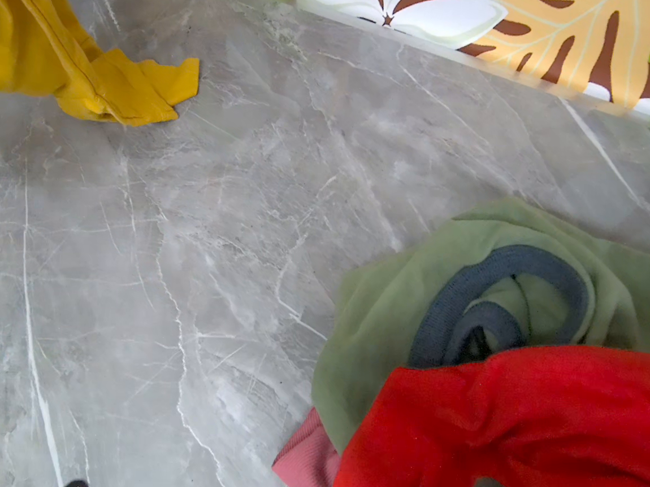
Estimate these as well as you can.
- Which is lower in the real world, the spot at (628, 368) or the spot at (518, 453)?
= spot at (518, 453)
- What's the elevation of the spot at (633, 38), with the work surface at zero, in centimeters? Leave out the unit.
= 3.5
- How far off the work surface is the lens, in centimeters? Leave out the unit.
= 27.8
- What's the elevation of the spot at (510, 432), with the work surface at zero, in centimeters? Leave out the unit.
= 10.5
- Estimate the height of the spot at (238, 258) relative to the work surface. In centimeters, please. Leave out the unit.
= 0.0
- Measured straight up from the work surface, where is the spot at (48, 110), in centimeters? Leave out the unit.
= 0.0
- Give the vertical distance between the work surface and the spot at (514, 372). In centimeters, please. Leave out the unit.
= 11.6
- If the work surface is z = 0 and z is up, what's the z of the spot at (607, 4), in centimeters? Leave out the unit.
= 5.3
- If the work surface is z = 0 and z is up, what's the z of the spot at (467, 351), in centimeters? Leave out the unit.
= 8.4
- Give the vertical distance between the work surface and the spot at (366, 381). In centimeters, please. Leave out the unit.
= 6.7
